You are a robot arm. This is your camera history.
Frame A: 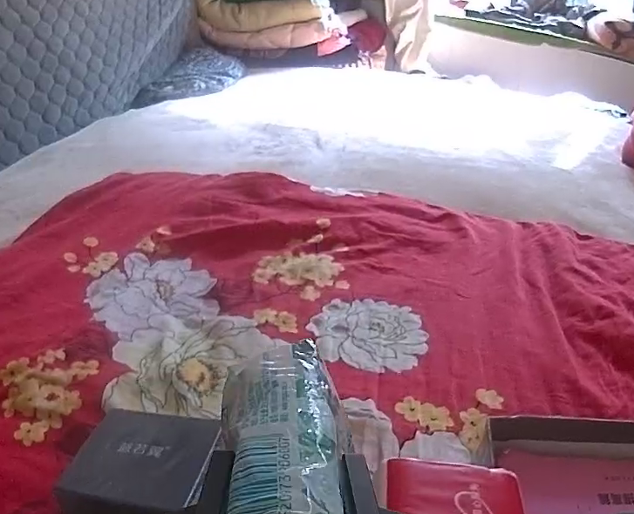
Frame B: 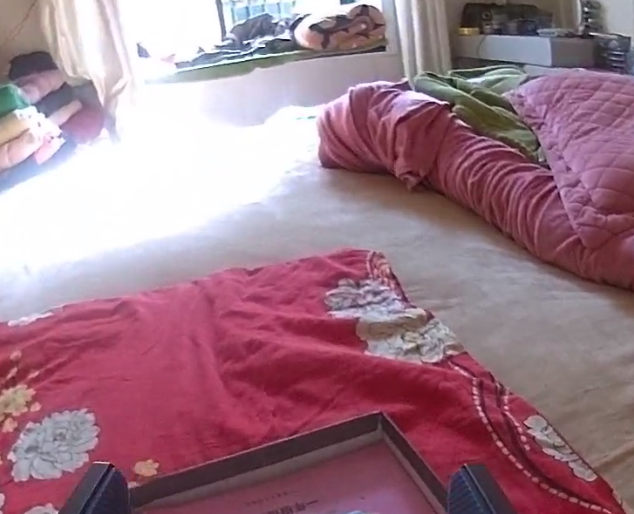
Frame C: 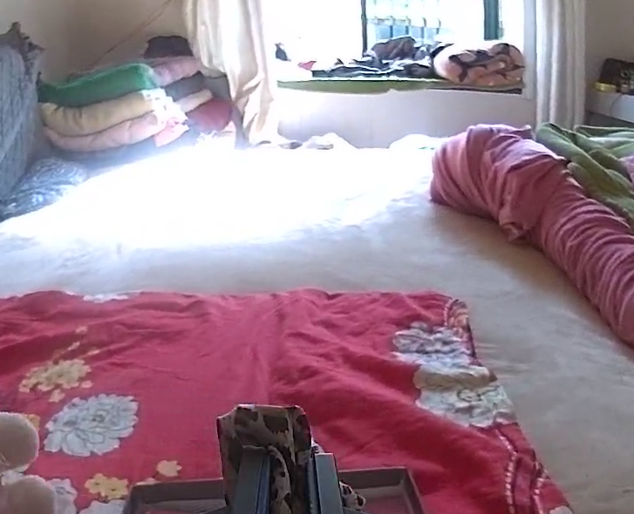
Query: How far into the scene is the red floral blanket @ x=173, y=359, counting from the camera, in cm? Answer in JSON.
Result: {"result_cm": 63.3}
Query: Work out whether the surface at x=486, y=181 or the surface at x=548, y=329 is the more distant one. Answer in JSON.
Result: {"result": "surface at x=486, y=181"}
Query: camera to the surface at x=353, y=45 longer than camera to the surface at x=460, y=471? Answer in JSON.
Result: {"result": true}
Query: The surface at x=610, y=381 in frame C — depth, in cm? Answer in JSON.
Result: {"result_cm": 55.6}
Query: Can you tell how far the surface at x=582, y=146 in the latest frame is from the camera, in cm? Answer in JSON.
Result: {"result_cm": 109.6}
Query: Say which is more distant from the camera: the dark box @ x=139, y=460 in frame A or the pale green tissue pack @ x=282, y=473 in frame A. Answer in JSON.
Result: {"result": "dark box"}
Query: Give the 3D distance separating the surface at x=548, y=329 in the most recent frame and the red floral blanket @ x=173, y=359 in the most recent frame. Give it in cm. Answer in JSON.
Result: {"result_cm": 49.4}
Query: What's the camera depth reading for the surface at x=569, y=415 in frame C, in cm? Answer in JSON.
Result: {"result_cm": 50.3}
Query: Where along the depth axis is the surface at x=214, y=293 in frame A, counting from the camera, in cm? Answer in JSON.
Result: {"result_cm": 51.9}
